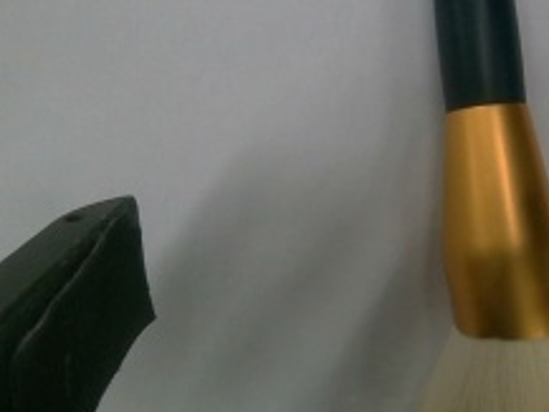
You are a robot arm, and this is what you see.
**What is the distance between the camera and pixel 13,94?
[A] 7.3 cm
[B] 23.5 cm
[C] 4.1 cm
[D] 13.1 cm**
D

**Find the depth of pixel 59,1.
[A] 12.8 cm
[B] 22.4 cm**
A

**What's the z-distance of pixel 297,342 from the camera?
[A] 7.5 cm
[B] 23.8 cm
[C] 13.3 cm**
C

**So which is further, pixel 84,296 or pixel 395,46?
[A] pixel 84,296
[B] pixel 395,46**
B

